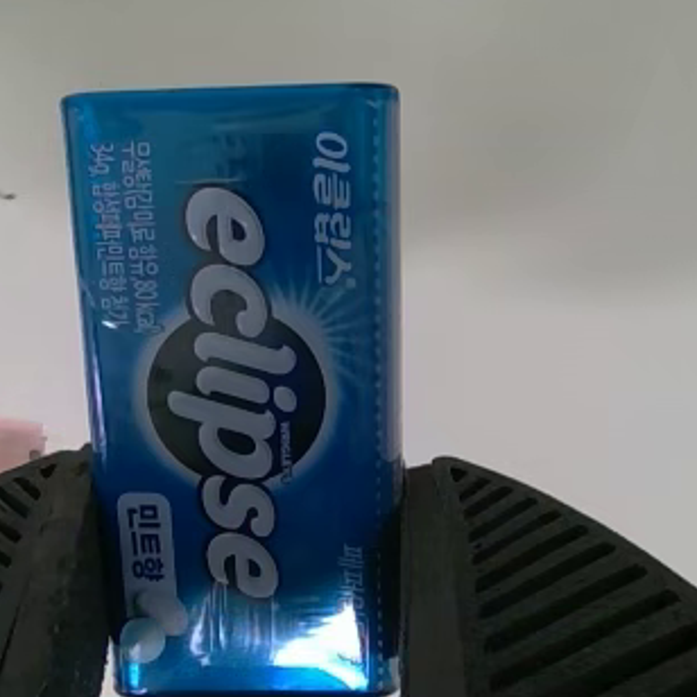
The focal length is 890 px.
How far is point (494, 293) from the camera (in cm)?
20.2
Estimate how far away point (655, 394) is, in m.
0.201
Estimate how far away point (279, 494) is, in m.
0.105
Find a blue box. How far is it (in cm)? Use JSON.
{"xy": [236, 209], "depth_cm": 9.8}
